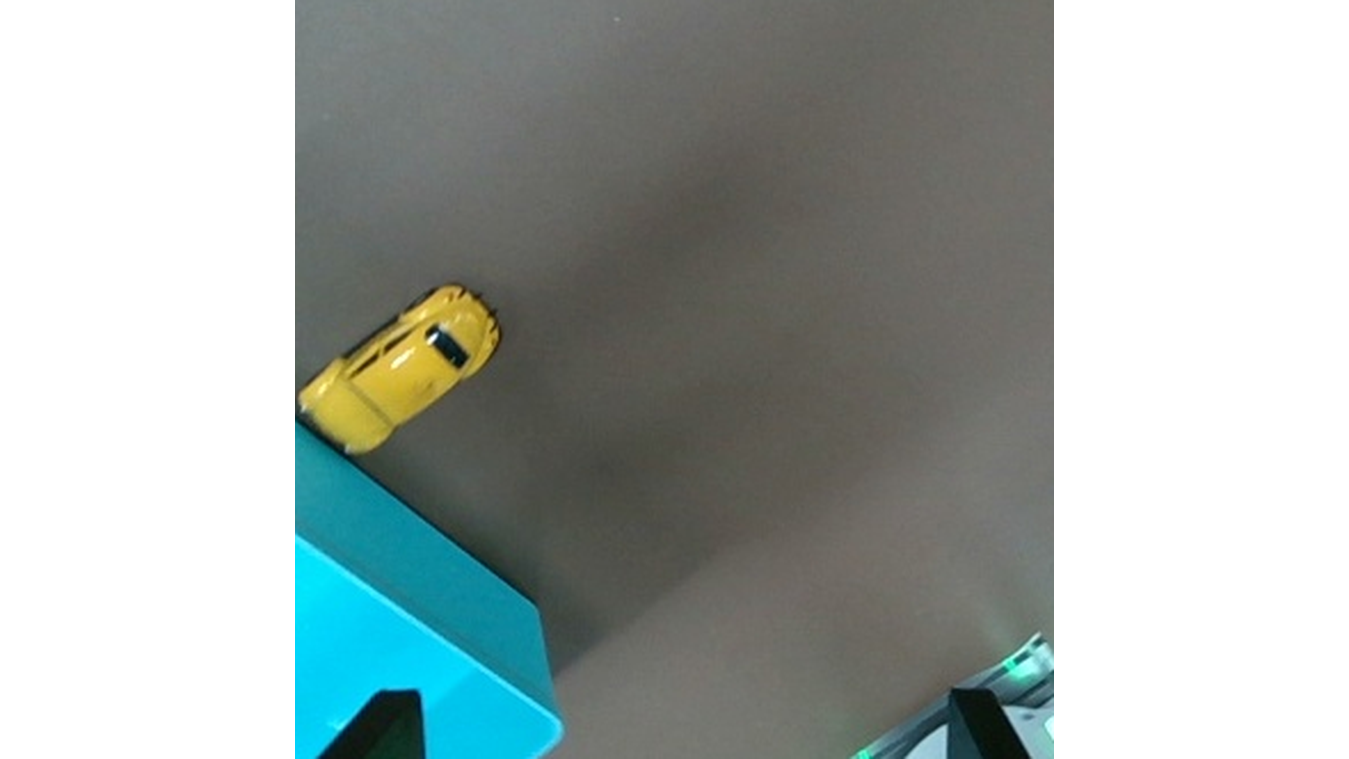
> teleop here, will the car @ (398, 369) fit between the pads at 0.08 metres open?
Yep
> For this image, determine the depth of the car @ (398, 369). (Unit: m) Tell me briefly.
About 0.439 metres from the camera.
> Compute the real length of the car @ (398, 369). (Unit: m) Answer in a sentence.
I'd guess 0.108 metres.
